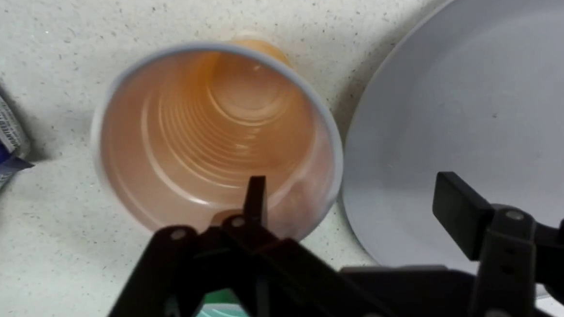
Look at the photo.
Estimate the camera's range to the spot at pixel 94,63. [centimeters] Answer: 23.4cm
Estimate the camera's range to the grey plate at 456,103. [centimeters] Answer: 23.4cm
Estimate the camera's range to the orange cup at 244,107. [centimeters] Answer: 23.9cm
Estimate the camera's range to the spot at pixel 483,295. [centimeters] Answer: 7.7cm
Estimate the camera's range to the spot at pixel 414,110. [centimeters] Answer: 23.8cm
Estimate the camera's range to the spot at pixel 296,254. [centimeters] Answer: 9.3cm
